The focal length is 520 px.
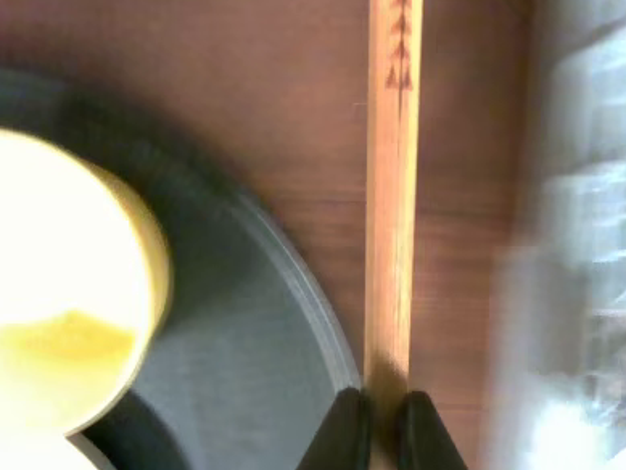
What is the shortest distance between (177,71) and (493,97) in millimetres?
145

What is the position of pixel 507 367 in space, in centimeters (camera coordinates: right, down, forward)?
(9.1, 6.2, 23.4)

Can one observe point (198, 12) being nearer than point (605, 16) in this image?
No

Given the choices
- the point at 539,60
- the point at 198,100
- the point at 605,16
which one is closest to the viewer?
the point at 605,16

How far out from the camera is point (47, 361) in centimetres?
25.2

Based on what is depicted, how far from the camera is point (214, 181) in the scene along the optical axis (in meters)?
0.246

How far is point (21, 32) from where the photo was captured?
0.260 meters

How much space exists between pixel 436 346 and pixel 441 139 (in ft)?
0.316

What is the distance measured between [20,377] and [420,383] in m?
0.178

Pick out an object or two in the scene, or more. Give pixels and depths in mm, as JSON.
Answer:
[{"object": "yellow bowl", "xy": [16, 274], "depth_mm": 254}, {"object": "round black tray", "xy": [280, 324], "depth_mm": 248}]

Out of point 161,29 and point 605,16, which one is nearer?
point 605,16

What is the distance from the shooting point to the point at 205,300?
25.4cm

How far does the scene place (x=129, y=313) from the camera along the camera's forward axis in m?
0.255

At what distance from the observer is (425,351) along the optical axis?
0.241 metres

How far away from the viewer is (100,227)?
0.824 feet

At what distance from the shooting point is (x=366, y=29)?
23.1 cm

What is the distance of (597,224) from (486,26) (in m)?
0.105

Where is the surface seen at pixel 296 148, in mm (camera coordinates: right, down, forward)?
(-7, -39, 242)
